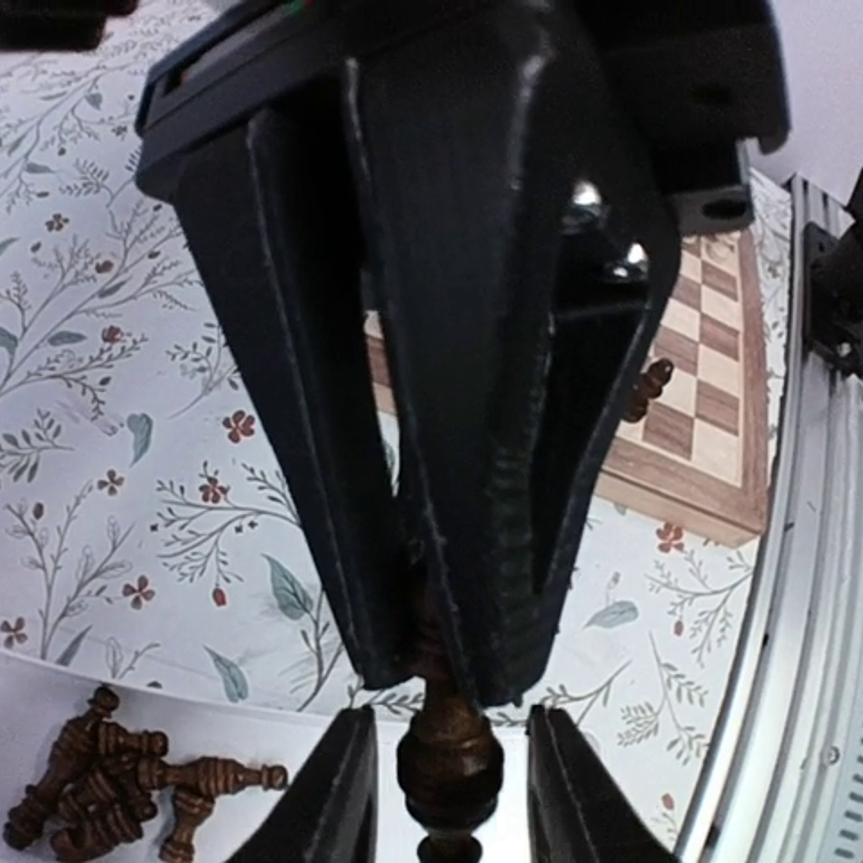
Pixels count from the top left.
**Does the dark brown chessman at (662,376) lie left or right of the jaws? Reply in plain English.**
Relative to the gripper, the dark brown chessman at (662,376) is on the right.

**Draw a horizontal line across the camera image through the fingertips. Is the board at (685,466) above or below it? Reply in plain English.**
In the camera image, the board at (685,466) is above the fingertips.

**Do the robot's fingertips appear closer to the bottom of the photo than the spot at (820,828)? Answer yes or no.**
No.

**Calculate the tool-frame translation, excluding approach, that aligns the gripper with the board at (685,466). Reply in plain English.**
To line the gripper up with the board at (685,466) in its own frame, it should move 12.1 cm right and 6.4 cm down.

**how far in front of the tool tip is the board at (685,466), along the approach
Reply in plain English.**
The approach depth from the fingertips to the board at (685,466) is about 20.3 cm.

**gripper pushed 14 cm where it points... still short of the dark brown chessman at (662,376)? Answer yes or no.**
Yes

